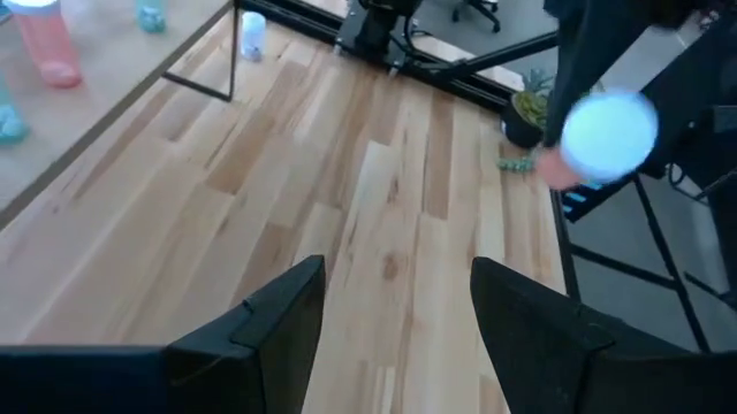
How much do the fingers need to go left or right to get in line with the pink-orange translucent medicine bottle in inches? Answer: 8.8 inches left
Suppose you drive the end effector forward by 10 inches. Would you still come up short of the pink-orange translucent medicine bottle? Answer: no
Which vertical adjustment, up or down in the camera picture, aims the jaws straight at the pink-orange translucent medicine bottle? Answer: up
